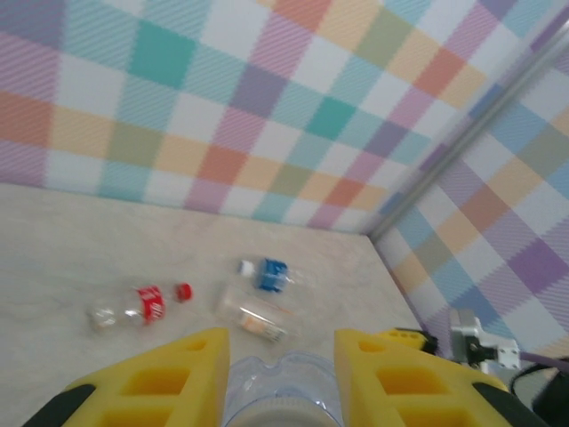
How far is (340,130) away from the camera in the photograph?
0.76 meters

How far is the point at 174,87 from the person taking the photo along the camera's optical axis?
58.2 centimetres

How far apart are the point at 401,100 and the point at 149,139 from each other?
0.53m

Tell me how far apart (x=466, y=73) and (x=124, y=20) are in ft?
2.23

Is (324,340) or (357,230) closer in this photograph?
(324,340)

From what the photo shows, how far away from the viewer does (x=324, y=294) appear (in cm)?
79.3

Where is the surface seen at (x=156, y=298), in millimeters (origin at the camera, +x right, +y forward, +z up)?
(-181, 514, -124)

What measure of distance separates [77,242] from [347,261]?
627 mm

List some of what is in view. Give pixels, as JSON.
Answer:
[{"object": "clear bottle", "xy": [284, 391]}]

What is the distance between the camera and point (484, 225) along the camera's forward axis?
2.733 feet

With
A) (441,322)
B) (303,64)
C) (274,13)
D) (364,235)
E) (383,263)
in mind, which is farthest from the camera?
(364,235)

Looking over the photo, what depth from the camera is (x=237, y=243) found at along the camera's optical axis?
0.77 metres

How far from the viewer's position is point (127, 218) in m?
0.67

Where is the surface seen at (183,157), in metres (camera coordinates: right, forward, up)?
(-0.188, 0.686, 0.113)

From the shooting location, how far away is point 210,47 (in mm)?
554

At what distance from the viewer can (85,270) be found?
55.4 cm

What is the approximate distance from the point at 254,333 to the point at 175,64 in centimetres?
47.5

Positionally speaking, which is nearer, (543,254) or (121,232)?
(121,232)
